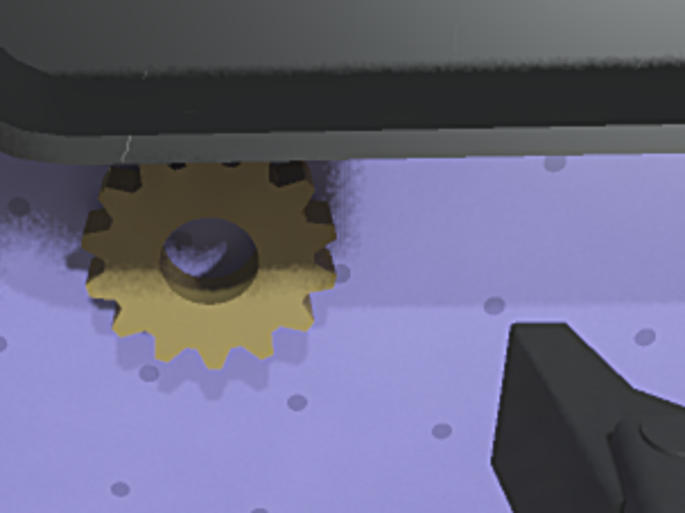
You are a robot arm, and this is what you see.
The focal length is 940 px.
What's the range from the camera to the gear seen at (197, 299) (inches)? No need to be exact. roughly 5 inches
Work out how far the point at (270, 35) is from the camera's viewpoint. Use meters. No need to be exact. roughly 0.13 meters
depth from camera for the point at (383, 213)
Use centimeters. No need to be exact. roughly 14 centimeters
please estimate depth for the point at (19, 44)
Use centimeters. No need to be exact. roughly 12 centimeters
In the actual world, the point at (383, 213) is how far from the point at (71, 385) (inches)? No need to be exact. roughly 2 inches
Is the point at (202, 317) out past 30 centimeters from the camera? no
